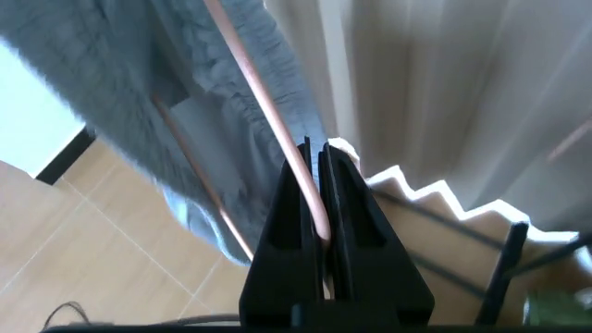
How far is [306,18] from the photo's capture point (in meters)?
0.705

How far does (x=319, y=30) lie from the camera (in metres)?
0.716
